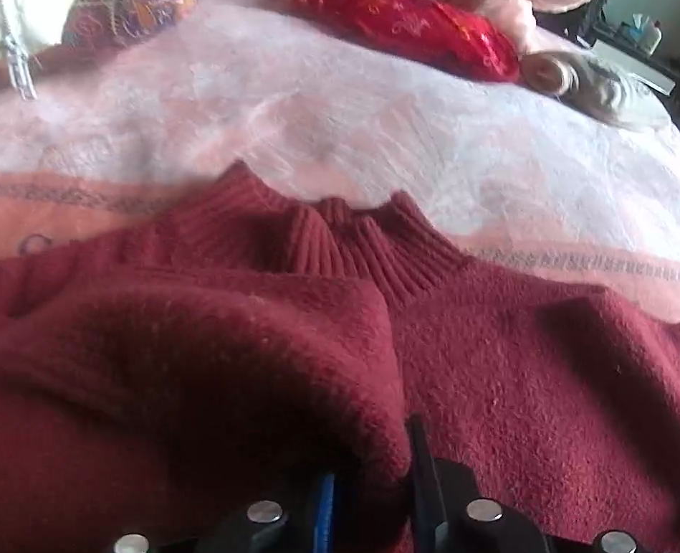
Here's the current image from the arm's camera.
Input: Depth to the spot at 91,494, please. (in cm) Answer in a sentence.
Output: The spot at 91,494 is at a depth of 10.6 cm.
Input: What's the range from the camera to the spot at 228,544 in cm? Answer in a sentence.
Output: The z-distance from the camera to the spot at 228,544 is 6.1 cm.
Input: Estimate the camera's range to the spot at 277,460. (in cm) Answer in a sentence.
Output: In this image, the depth of the spot at 277,460 is roughly 11.5 cm.
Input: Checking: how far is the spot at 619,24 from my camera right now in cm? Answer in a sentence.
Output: The spot at 619,24 is at a depth of 125.0 cm.
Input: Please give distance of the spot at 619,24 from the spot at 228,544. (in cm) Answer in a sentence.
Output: The estimated distance from the spot at 228,544 to the spot at 619,24 is 191.8 cm.
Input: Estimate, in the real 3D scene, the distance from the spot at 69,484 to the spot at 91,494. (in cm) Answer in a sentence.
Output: Taking depth into account, the spot at 69,484 and the spot at 91,494 are 0.8 cm apart.
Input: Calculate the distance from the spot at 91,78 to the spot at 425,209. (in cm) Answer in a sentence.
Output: A straight line from the spot at 91,78 to the spot at 425,209 would be 30.3 cm long.
